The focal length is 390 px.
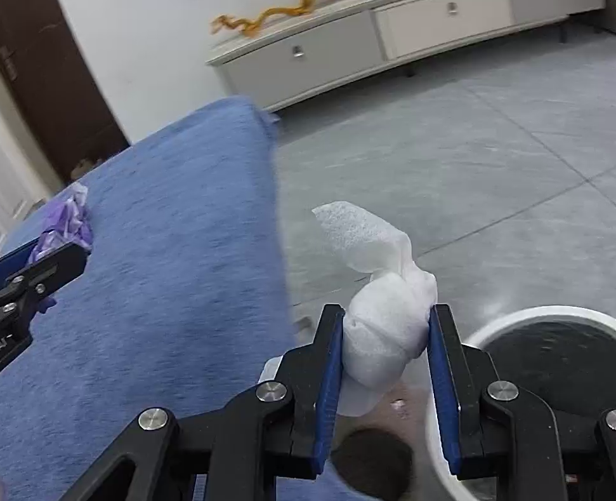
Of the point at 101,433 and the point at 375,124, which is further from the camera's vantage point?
the point at 375,124

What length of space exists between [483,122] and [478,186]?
330 millimetres

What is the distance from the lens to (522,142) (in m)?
0.964

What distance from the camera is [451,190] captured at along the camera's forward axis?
942 millimetres

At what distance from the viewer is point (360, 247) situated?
12.6 cm

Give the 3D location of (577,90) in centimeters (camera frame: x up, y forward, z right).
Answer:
(55.7, 104.5, 92.5)

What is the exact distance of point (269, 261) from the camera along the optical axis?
1.004 ft

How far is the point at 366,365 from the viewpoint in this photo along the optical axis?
11.3 cm

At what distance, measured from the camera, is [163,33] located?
1.436 metres

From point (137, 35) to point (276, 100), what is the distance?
0.744 meters

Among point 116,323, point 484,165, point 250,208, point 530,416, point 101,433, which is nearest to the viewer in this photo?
point 530,416

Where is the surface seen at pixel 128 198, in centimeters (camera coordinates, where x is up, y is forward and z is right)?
(5.9, 45.6, -23.0)

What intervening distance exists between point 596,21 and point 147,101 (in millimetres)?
2259

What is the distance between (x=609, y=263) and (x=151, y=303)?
78.2cm

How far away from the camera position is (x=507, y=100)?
45.26 inches

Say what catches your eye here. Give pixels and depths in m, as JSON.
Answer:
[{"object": "crumpled white tissue", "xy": [386, 323], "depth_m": 0.116}, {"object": "round white bin", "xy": [567, 393], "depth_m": 0.401}]

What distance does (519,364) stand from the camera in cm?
41.4

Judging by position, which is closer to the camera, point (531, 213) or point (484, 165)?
point (531, 213)
